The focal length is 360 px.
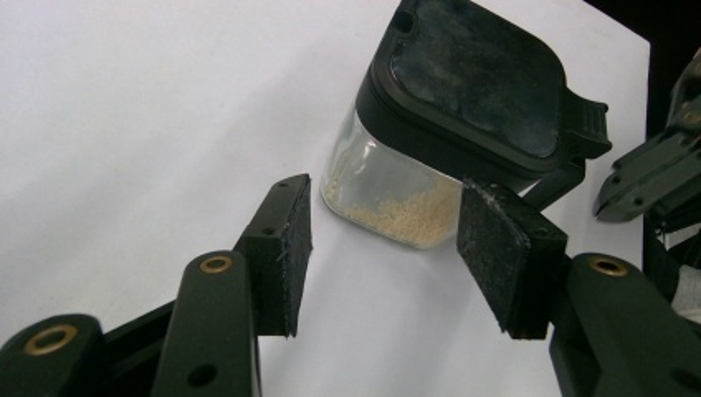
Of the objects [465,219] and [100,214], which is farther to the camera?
[100,214]

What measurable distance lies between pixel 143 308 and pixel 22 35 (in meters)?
0.156

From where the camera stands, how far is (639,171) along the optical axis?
214mm

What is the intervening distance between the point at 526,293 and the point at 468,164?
5.9cm

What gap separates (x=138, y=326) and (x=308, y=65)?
195mm

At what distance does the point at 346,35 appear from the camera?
0.251 meters

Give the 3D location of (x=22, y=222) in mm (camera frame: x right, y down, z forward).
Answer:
(-133, 10, 144)

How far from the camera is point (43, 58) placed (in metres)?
0.178

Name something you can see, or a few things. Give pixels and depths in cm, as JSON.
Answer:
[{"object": "black lid", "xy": [462, 124], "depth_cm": 12.4}]

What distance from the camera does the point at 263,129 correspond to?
0.197 m

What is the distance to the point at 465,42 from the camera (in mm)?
143

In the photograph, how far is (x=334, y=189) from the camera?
0.569ft

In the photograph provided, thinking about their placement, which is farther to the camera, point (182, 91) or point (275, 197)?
point (182, 91)

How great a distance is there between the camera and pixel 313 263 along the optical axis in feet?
0.563

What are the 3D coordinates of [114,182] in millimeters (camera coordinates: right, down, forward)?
(-107, -7, 161)

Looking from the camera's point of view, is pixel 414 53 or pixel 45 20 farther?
pixel 45 20

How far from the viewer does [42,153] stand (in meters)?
0.158

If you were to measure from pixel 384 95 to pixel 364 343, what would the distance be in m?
0.108
